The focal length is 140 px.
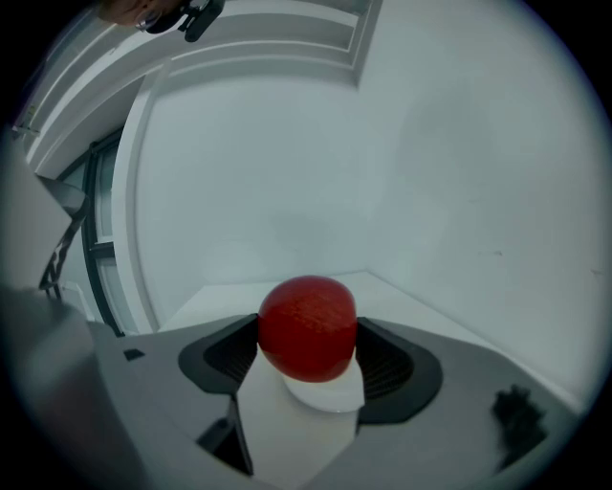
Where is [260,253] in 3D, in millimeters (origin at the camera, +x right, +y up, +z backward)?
(-168, -26, -499)

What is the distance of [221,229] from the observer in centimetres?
44.8

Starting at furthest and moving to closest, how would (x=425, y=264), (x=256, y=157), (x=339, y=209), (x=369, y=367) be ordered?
(x=339, y=209)
(x=256, y=157)
(x=425, y=264)
(x=369, y=367)

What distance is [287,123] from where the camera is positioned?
42.6 centimetres

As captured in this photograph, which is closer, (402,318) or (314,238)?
(402,318)

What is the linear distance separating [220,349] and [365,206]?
1.944 feet

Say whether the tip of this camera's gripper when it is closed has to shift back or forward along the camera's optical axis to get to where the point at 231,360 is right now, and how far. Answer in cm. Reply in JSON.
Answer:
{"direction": "back", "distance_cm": 5.0}

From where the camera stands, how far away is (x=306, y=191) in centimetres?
48.7

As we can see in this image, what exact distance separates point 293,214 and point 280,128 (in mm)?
319

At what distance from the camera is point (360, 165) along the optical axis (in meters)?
0.50

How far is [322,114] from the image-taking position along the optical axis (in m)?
0.44

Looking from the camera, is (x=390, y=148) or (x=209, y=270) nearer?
(x=390, y=148)

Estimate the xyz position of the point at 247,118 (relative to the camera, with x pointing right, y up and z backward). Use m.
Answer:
(-0.216, 0.456, -0.392)

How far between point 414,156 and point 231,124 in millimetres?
600

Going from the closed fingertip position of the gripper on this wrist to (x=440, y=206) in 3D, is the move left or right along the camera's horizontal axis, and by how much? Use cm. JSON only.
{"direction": "right", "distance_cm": 34.2}

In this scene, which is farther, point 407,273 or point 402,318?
point 407,273

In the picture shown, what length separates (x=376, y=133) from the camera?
422 millimetres

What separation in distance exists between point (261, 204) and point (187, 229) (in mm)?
279

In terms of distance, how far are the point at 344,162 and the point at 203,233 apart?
0.57 metres

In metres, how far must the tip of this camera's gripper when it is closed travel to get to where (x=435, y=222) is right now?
0.41

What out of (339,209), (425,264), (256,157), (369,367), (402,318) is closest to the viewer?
(369,367)

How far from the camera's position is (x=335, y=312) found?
0.07 m

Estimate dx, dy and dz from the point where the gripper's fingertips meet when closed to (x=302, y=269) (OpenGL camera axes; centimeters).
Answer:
(-1.2, -3.7, -43.9)

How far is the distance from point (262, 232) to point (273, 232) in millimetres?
36

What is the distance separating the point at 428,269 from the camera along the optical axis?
1.106ft

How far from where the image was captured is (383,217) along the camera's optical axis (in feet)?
1.59

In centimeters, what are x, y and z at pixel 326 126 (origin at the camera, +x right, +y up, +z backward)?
(7.1, 45.0, -45.1)
